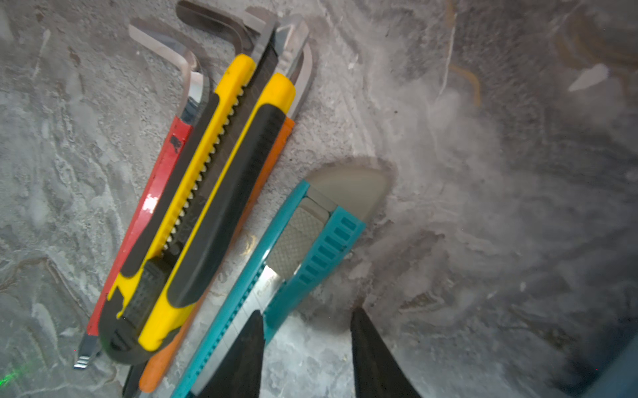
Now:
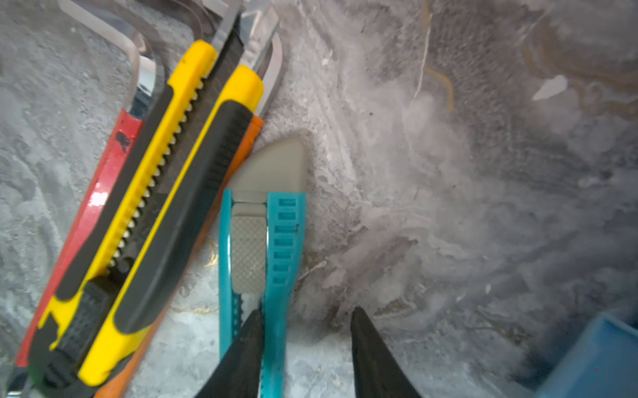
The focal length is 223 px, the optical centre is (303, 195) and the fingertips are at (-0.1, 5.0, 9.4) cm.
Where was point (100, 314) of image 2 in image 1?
[156, 289]
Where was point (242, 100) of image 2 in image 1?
[277, 103]
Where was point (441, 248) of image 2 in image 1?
[469, 243]
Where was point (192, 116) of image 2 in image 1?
[233, 120]
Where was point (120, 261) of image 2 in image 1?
[172, 245]
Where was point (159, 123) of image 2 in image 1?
[207, 126]
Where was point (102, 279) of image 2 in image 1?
[158, 259]
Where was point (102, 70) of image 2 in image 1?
[159, 85]
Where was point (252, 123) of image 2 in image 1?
[285, 125]
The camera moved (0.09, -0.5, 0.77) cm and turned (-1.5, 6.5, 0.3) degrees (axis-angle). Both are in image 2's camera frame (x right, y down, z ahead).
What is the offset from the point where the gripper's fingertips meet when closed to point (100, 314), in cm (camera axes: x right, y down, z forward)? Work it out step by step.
In image 1: (156, 289)
Lens distortion: small
With the camera's turn undone = (156, 289) rotated by (1.5, -6.5, -0.3) degrees = (119, 291)
Parallax in y = 291 - 314 = -23 px
Pixels from centre = 291 - 195 = 96 px
Depth = (focal length × move down - pixels from centre × move ahead) / parallax = (223 × (-0.5) - 96 × 0.77) / (-23) = (-111.5 - 73.92) / (-23) = -185.42 / (-23) = 8.1 cm
Right of the camera ≈ -7.4 cm
Down from the camera ≈ 4.1 cm
Offset = (right, down, depth) - fingertips = (-7.4, 4.1, 8.1) - (-0.1, 5.0, 9.4) = (-7.3, -0.9, -1.3) cm
Between the fingers? no
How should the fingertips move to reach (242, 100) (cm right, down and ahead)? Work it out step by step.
In image 1: (277, 103)
Lens distortion: small
With the camera's turn undone = (277, 103) rotated by (1.5, -6.5, -0.3) degrees = (250, 94)
Parallax in x = 250 - 242 = 8 px, too small to triangulate
Estimated depth ≈ 7.5 cm
Right of the camera ≈ -2.1 cm
Down from the camera ≈ -3.0 cm
Offset = (right, down, depth) - fingertips = (-2.1, -3.0, 7.5) - (-0.1, 5.0, 9.4) = (-2.0, -8.0, -1.9) cm
Between the fingers? no
